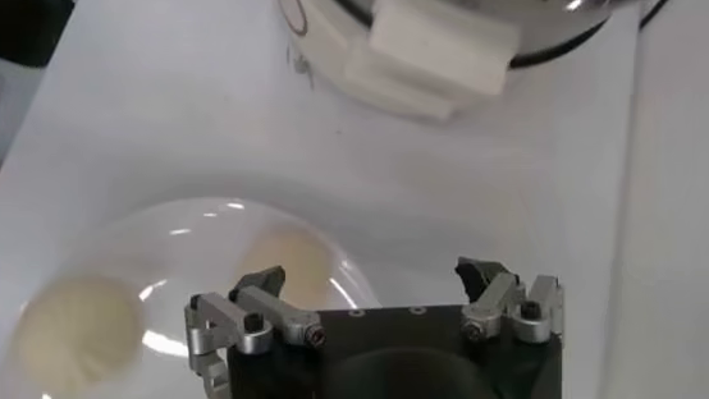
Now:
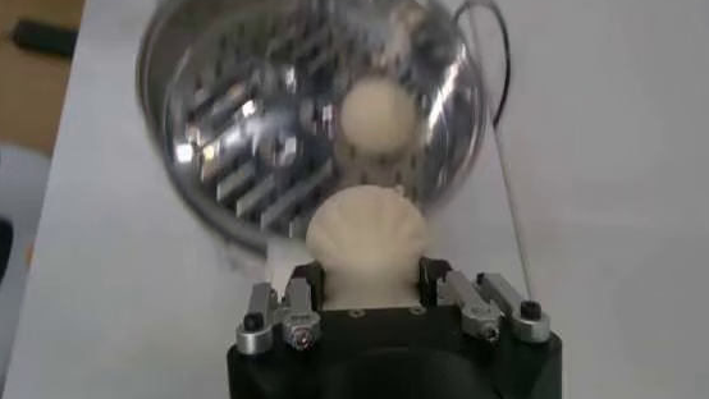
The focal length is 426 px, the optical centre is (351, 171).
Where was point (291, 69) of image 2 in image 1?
out of view
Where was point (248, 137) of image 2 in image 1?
out of view
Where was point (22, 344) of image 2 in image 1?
[58, 70]
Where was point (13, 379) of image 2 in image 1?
[42, 101]
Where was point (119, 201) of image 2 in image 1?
out of view
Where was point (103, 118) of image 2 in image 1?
out of view
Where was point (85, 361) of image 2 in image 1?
[118, 111]
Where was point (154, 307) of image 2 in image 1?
[203, 83]
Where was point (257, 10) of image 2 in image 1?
out of view
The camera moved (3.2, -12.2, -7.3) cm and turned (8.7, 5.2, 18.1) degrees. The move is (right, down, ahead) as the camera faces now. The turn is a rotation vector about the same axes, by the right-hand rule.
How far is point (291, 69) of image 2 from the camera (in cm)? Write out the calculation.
In image 1: out of view, so can't triangulate
Depth ≈ 43.8 cm
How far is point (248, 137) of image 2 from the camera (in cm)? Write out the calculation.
In image 1: out of view, so can't triangulate
Depth ≈ 40.2 cm
